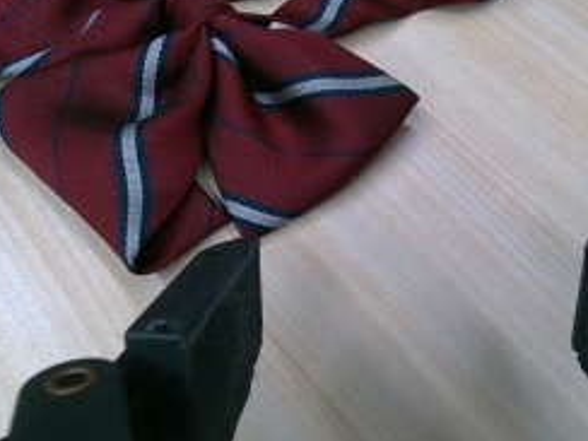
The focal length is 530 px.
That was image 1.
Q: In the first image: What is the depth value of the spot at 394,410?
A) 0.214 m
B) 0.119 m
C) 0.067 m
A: B
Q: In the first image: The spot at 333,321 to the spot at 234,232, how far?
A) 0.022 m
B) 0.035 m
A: B
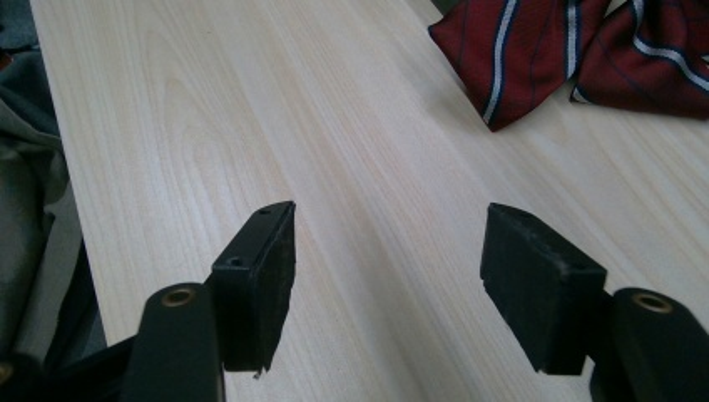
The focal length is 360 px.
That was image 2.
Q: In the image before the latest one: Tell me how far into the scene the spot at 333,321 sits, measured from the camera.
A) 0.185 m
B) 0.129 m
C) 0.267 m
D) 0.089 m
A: B
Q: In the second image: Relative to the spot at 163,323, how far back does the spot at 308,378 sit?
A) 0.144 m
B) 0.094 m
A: B
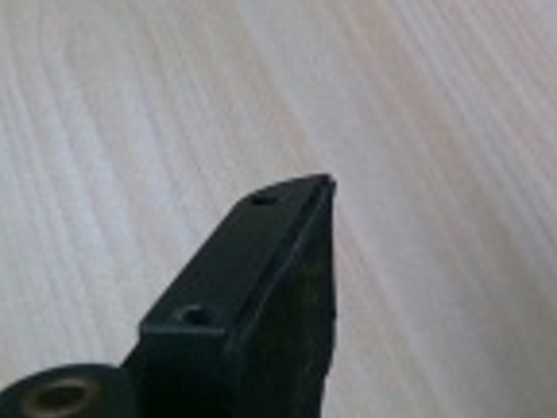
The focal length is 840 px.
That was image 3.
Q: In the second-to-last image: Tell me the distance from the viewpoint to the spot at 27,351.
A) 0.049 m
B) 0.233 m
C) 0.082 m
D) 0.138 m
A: B
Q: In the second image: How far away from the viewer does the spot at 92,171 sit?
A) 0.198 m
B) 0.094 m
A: A
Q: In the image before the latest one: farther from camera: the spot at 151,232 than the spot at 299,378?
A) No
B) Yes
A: B
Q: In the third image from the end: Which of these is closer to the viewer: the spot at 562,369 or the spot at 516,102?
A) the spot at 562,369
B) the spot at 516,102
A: A
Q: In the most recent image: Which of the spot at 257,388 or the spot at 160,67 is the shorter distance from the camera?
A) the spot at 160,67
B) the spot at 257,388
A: B
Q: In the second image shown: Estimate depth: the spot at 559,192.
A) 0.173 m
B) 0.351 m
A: A
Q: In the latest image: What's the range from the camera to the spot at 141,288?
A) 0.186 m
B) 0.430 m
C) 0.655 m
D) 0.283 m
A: A
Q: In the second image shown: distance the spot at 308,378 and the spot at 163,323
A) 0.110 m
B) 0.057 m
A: A
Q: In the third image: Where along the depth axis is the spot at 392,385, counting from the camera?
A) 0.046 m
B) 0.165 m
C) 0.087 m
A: B
